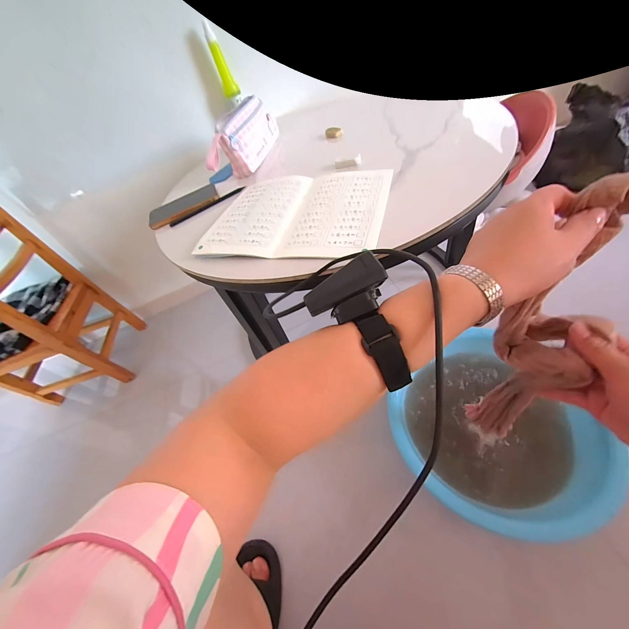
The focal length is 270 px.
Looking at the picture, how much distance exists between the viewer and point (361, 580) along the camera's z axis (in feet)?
1.786

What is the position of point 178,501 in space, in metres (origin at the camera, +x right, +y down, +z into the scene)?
(-0.076, 0.104, 0.150)

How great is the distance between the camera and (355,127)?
1.947 feet

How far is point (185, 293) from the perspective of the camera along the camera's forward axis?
1.192m

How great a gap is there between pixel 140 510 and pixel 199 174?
2.537 ft

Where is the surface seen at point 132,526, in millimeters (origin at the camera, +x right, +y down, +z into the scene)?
(-91, 106, 134)

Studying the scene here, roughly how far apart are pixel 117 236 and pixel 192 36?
70.3 centimetres

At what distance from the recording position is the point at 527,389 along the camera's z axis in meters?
0.353

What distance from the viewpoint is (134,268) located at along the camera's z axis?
1.065m

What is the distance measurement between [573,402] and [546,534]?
0.233m

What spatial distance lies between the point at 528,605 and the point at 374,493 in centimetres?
28.2

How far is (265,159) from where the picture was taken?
614mm

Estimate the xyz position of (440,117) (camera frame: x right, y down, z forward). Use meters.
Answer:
(0.245, -0.384, 0.523)

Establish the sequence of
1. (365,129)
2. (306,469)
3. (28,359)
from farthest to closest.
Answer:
(28,359) → (306,469) → (365,129)

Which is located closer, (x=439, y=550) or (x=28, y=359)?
(x=439, y=550)

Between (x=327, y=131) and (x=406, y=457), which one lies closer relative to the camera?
(x=406, y=457)

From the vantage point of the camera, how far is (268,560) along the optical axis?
51.7cm

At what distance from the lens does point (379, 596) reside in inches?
20.59

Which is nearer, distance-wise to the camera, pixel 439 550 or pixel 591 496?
pixel 591 496

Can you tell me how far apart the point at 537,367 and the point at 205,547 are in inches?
14.19

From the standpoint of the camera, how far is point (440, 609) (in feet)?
1.582

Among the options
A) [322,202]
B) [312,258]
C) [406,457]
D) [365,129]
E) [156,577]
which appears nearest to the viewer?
[156,577]

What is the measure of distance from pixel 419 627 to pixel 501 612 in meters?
0.142
